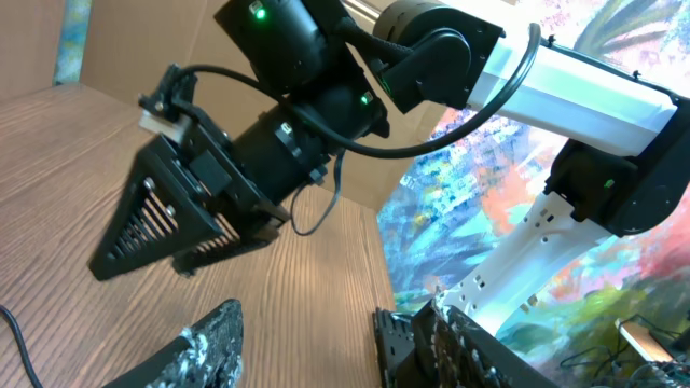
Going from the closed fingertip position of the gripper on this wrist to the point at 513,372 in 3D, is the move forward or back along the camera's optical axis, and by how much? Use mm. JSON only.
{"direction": "back", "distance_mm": 36}

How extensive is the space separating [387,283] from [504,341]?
2.745 feet

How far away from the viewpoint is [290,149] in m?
0.233

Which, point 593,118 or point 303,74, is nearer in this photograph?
point 303,74

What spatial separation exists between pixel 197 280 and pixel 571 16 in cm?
94.0

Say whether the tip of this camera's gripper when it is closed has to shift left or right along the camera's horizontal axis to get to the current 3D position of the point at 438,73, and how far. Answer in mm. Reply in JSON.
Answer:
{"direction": "right", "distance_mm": 60}

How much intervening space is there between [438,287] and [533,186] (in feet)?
1.425

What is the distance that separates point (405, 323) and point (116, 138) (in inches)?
25.97

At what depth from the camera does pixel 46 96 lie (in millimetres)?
691

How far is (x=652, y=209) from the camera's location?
0.318 m

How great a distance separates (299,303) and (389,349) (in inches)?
6.31

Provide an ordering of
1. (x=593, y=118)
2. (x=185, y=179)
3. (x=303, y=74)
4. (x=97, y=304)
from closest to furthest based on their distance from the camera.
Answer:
(x=185, y=179), (x=303, y=74), (x=593, y=118), (x=97, y=304)

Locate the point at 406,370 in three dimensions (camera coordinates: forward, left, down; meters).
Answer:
(0.467, -0.082, 0.236)

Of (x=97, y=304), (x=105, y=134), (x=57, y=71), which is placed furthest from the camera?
(x=57, y=71)

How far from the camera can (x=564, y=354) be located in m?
1.334

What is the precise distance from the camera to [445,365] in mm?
86

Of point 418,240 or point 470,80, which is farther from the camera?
point 418,240

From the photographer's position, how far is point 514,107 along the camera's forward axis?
26.6cm

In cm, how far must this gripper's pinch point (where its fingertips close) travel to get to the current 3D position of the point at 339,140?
15.4

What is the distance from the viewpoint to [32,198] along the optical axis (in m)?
0.485

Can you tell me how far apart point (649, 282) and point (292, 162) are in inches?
57.38

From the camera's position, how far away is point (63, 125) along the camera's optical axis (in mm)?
642

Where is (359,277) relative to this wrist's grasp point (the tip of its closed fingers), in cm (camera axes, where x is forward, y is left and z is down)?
(60.7, -2.8, 13.2)

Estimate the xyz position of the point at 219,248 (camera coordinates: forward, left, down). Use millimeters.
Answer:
(275, 100, 42)

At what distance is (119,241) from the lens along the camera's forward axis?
0.654 feet

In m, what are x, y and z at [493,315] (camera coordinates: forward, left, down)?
(0.394, -0.166, 0.137)
